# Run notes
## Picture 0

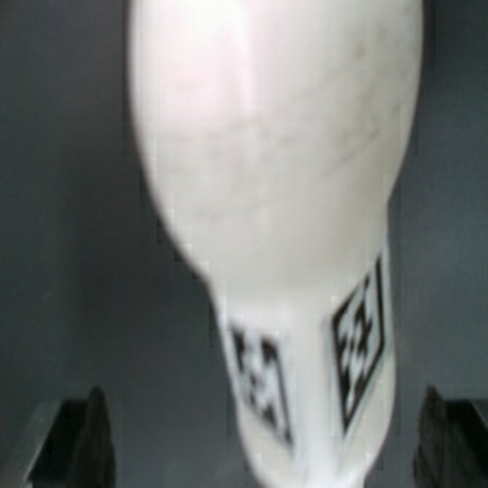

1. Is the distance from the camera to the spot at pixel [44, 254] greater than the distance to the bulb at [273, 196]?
yes
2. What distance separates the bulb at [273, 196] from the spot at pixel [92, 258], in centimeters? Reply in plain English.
The straight-line distance between the bulb at [273, 196] and the spot at pixel [92, 258] is 8.7 centimeters.
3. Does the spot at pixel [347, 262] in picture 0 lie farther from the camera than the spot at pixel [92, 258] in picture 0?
no
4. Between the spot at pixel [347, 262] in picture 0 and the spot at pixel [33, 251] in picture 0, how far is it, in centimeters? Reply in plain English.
Straight-line distance, the spot at pixel [33, 251] in picture 0 to the spot at pixel [347, 262] in picture 0: 10.9 centimeters.
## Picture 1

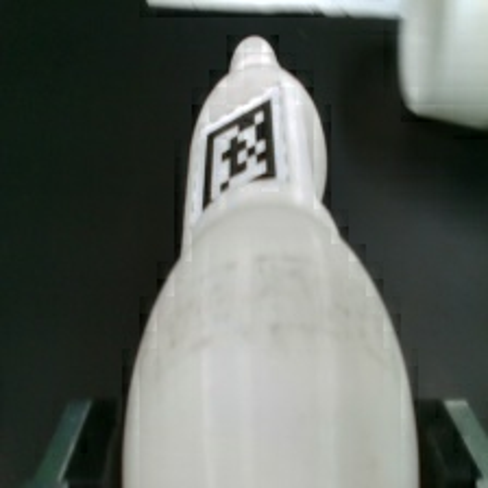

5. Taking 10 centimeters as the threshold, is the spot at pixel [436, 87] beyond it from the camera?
yes
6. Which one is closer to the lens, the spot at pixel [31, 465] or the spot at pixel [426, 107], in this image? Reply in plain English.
For the spot at pixel [31, 465] versus the spot at pixel [426, 107], closer to the camera is the spot at pixel [31, 465].
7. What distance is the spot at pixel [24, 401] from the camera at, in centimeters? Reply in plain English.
The spot at pixel [24, 401] lies at roughly 14.9 centimeters from the camera.
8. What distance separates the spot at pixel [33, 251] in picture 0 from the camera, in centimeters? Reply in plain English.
The camera is separated from the spot at pixel [33, 251] in picture 0 by 12.2 centimeters.
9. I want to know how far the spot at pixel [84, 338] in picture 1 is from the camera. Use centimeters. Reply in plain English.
The estimated depth of the spot at pixel [84, 338] in picture 1 from the camera is 15.8 centimeters.
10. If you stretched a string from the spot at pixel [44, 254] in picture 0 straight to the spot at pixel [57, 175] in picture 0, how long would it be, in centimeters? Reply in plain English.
The distance of the spot at pixel [44, 254] in picture 0 from the spot at pixel [57, 175] in picture 0 is about 1.8 centimeters.
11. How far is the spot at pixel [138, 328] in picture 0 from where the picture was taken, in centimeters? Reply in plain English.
Seen from the camera, the spot at pixel [138, 328] in picture 0 lies at a depth of 12.8 centimeters.
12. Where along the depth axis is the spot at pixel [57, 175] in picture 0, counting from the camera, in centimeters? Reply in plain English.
Along the camera's viewing axis, the spot at pixel [57, 175] in picture 0 is 11.7 centimeters out.
